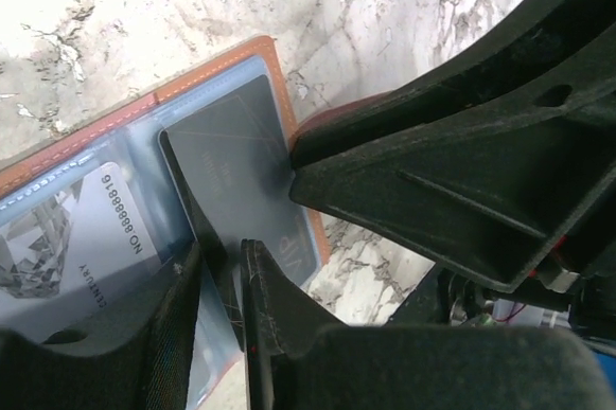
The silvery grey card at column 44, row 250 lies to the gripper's left.
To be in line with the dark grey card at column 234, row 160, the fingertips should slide 5 mm to the right.
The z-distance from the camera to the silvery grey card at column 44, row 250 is 108 mm.
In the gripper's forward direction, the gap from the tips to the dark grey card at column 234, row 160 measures 25 mm.
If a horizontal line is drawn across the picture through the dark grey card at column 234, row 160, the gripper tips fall below it.
